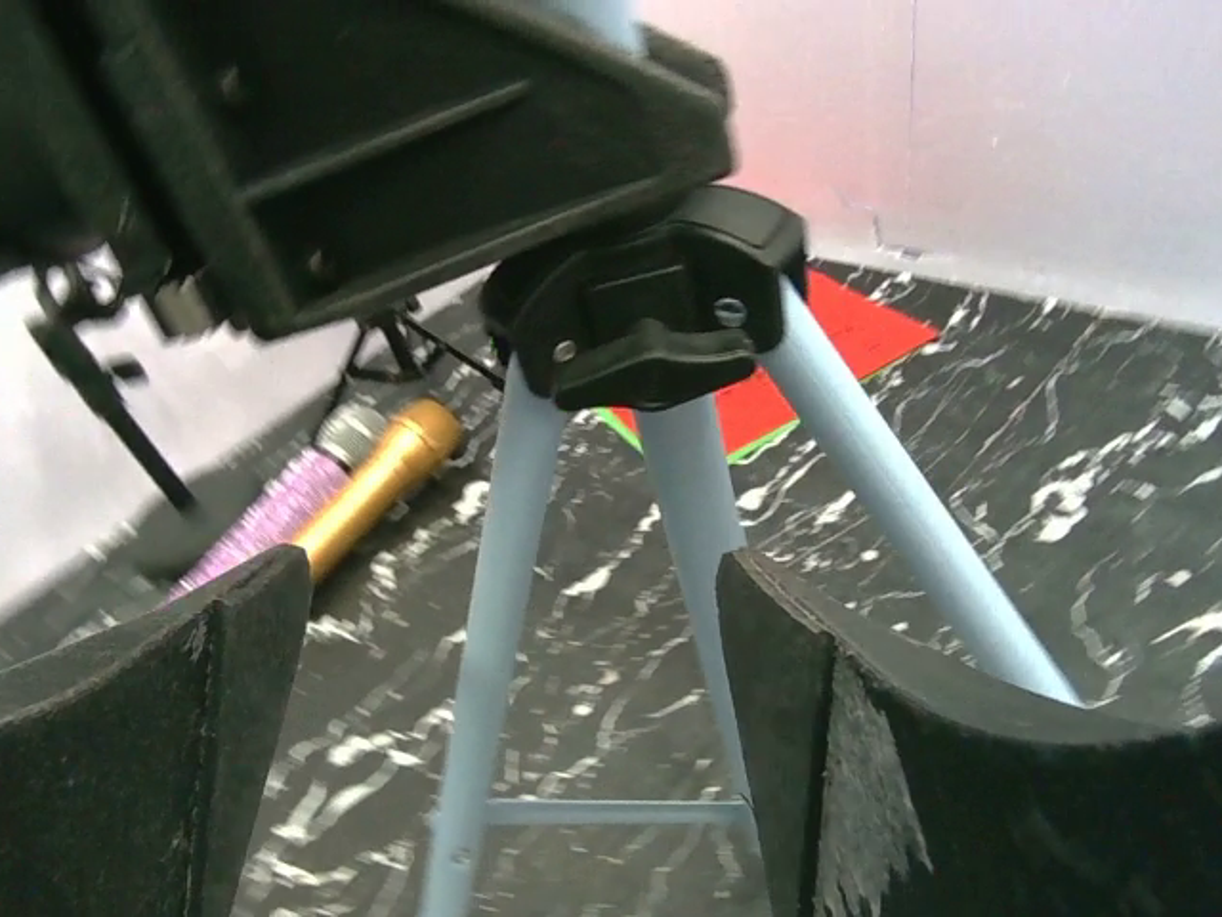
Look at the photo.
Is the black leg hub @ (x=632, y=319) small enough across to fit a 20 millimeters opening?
No
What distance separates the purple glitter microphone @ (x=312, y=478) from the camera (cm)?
58.1 centimeters
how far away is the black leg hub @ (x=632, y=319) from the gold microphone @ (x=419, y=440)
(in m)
0.446 meters
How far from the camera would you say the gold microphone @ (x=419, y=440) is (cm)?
58.2 centimeters
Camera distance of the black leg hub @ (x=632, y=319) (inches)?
5.9 inches
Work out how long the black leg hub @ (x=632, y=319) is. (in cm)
5.5 centimeters
